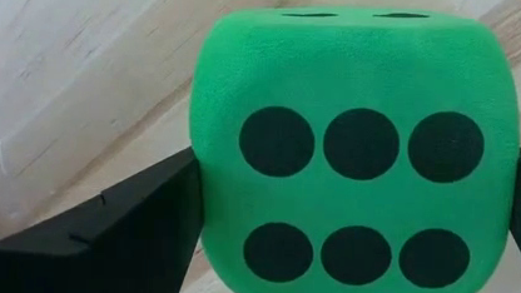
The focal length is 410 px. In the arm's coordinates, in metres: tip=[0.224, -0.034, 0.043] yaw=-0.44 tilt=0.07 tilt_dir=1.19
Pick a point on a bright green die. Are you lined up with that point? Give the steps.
Bright green die: pixel (353, 170)
Going straight down, the gripper lands at: (355, 158)
Gap right in the picture ~ -0.003 m
Gap up in the picture ~ 0.005 m, ignoring height (the point only appears below the landing spot because of the viewpoint)
Picture right, in the arm's axes = (cos(yaw), sin(yaw)) = (cos(-0.44), sin(-0.44)) = (0.905, -0.426)
Picture up, in the arm's axes = (-sin(yaw), cos(yaw)) = (0.426, 0.905)
Move = gap right * picture right + gap up * picture up = -0.003 * (0.905, -0.426) + 0.005 * (0.426, 0.905) = (-0.001, 0.006) m
New position = tip + move = (0.224, -0.034) + (-0.001, 0.006) = (0.223, -0.028) m
Distance to move = sqrt((-0.001)**2 + 0.006**2) = 0.006 m
Lined up (within 0.02 m)? 0.006 < 0.02, so yes
